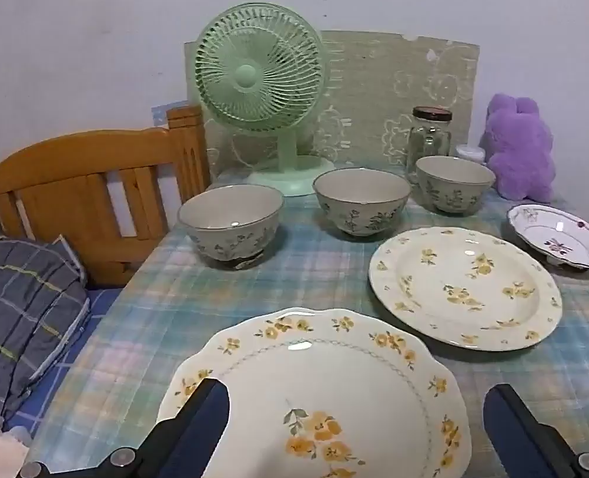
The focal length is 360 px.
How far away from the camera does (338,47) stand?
25.14 inches

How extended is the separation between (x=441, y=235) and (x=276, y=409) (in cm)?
28.4

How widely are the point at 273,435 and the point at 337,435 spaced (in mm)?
47

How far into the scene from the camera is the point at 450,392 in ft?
0.719

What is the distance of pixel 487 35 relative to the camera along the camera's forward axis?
1.835ft

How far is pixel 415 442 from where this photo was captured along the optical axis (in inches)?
8.20

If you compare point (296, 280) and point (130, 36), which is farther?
point (130, 36)

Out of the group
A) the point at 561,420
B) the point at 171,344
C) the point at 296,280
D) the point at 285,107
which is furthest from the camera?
the point at 285,107

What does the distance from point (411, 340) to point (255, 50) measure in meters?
0.426

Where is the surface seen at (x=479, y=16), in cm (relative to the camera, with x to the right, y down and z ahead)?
(33.3, -45.5, 54.5)

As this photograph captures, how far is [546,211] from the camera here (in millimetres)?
477

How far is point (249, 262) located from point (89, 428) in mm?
265

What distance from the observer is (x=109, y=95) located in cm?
74.7

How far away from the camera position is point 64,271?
2.814 ft

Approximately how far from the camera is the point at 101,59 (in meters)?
0.702

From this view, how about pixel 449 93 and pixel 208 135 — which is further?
pixel 208 135

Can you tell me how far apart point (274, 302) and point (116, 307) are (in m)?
0.191

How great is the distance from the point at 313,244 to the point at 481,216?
0.922 feet

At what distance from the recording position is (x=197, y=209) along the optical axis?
44.4cm

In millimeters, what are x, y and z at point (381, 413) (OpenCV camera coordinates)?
(61, 128, 237)

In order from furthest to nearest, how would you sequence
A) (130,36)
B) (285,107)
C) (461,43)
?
(130,36), (461,43), (285,107)

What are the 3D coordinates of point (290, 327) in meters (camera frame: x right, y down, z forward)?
(-0.005, 0.075, 0.300)

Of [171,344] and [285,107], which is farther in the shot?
[285,107]
